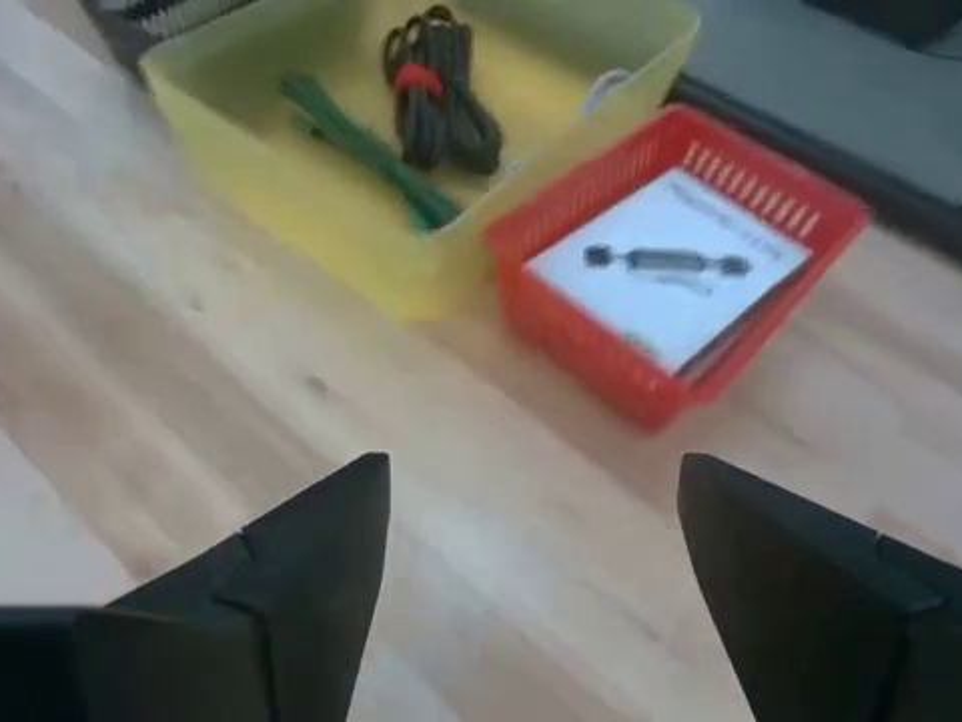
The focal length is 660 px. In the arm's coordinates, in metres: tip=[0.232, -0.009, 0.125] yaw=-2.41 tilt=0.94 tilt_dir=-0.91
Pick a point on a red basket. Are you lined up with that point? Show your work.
Red basket: at (808, 209)
Going straight down, the gripper lands at: (464, 642)
Error right in the picture ~ 0.161 m
Error up in the picture ~ 0.191 m
Picture right, in the arm's axes = (cos(yaw), sin(yaw)) = (cos(-2.41), sin(-2.41)) = (-0.744, -0.668)
Picture up, in the arm's axes = (-sin(yaw), cos(yaw)) = (0.668, -0.744)
Move = error right * picture right + error up * picture up = 0.161 * (-0.744, -0.668) + 0.191 * (0.668, -0.744) = (0.008, -0.250) m
New position = tip + move = (0.232, -0.009) + (0.008, -0.250) = (0.240, -0.259) m
Distance to move = sqrt(0.008**2 + (-0.250)**2) = 0.250 m
Lined up (within 0.02 m)? 0.250 >= 0.02, so no
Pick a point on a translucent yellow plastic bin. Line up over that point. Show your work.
Translucent yellow plastic bin: at (550, 43)
Going straight down, the gripper lands at: (464, 642)
Error right in the picture ~ 0.051 m
Error up in the picture ~ 0.376 m
Picture right, in the arm's axes = (cos(yaw), sin(yaw)) = (cos(-2.41), sin(-2.41)) = (-0.744, -0.668)
Picture up, in the arm's axes = (-sin(yaw), cos(yaw)) = (0.668, -0.744)
Move = error right * picture right + error up * picture up = 0.051 * (-0.744, -0.668) + 0.376 * (0.668, -0.744) = (0.213, -0.314) m
New position = tip + move = (0.232, -0.009) + (0.213, -0.314) = (0.445, -0.323) m
Distance to move = sqrt(0.213**2 + (-0.314)**2) = 0.379 m
Lined up already (within 0.02 m)? 0.379 >= 0.02, so no
